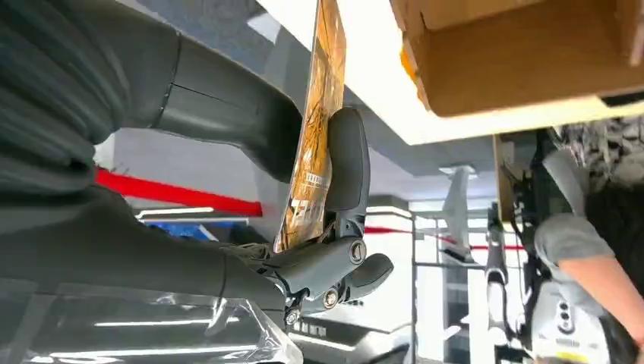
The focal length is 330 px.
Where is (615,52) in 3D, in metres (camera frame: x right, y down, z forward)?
(0.142, -0.064, 0.158)

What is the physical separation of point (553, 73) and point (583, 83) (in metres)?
0.01

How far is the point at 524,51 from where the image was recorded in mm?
179

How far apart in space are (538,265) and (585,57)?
1773 millimetres

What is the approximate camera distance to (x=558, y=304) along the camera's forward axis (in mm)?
1405

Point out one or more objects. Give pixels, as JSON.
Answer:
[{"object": "card", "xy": [312, 129]}]

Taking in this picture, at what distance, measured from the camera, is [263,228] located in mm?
1154

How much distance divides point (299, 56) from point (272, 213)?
62.1 cm

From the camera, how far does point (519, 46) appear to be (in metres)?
0.18

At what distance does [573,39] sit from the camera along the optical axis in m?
0.17

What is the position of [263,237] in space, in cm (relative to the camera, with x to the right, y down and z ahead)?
(-20.4, 18.7, 114.3)

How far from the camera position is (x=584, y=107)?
0.51 m

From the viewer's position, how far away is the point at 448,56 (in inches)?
7.92

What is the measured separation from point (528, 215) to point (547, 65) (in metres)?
1.75

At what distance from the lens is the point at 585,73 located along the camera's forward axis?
162 mm
